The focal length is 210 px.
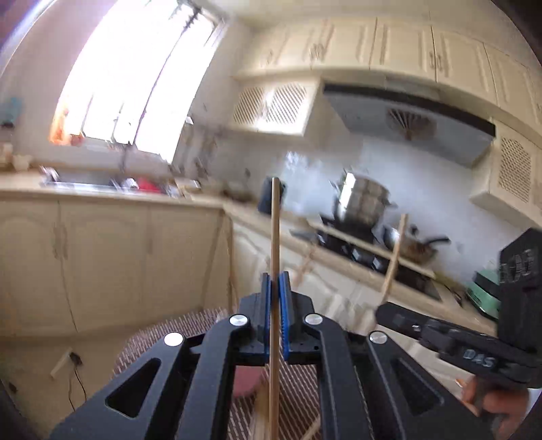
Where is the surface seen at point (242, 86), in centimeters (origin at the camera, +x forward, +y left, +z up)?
(151.3, 26.4, 121.5)

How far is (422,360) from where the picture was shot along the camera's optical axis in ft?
1.761

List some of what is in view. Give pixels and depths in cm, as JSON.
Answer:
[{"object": "pink holder cup", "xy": [246, 381], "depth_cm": 21.9}]

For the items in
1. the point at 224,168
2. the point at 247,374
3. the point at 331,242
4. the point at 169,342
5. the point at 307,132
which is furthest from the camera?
the point at 224,168

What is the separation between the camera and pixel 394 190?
3.768 ft

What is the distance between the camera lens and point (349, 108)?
38.72 inches

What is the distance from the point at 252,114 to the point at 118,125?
1.006 m

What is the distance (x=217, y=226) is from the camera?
117.4 cm

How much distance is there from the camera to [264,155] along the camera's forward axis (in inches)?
69.58

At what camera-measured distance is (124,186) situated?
2.952ft

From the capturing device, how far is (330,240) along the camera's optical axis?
103.0cm

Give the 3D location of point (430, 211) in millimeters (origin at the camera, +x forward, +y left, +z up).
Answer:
(1007, -960, 86)

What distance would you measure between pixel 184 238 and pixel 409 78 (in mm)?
1472

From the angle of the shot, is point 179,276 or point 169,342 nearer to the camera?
point 169,342

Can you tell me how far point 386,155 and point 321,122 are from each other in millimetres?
493

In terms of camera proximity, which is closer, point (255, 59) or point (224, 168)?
point (255, 59)

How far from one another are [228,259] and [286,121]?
0.944 metres

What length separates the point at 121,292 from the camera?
788mm
